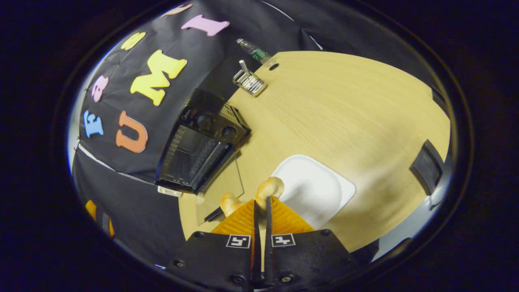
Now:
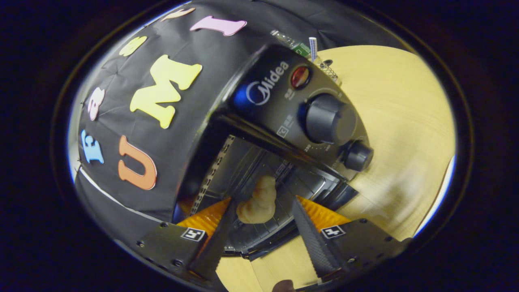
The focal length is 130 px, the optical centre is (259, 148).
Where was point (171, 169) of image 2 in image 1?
[158, 135]
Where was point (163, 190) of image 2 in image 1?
[151, 152]
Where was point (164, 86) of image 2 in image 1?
[157, 75]
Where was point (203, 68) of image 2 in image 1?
[187, 63]
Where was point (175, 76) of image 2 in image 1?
[166, 68]
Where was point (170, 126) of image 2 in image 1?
[160, 104]
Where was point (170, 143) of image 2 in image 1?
[159, 116]
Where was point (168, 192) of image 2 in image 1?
[154, 154]
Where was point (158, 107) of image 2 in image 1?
[152, 90]
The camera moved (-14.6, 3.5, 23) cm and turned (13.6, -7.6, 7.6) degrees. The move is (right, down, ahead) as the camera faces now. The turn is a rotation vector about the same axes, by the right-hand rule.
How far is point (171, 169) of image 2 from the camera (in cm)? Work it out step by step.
In image 1: (158, 135)
Lens distortion: too large to triangulate
Estimated depth ~ 54.7 cm
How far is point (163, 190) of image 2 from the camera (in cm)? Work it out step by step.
In image 1: (151, 152)
Lens distortion: too large to triangulate
Estimated depth ~ 53.7 cm
